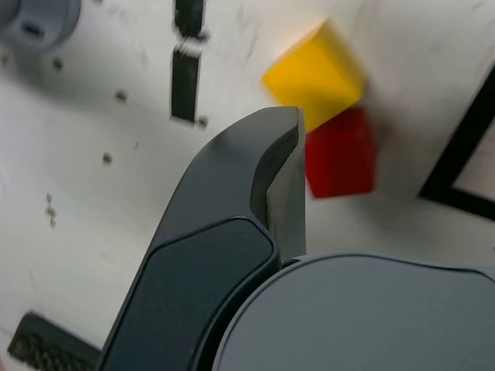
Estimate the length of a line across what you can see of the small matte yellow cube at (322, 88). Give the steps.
True size ≈ 4.0 cm
Edges: (292, 48), (340, 112)
Size in the image = √((340 − 292)² + (112 − 48)²) = 80 px
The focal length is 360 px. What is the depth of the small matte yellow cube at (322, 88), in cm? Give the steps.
Depth = focal length × true size ÷ size in the image = 360 × 4.0 ÷ 80 = 18.0 cm
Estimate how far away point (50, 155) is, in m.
0.32
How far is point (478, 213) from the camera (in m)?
0.25
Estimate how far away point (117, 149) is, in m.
0.29
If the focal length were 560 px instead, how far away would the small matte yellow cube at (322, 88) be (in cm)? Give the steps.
Depth = focal length × true size ÷ size in the image = 560 × 4.0 ÷ 80 = 28.0 cm
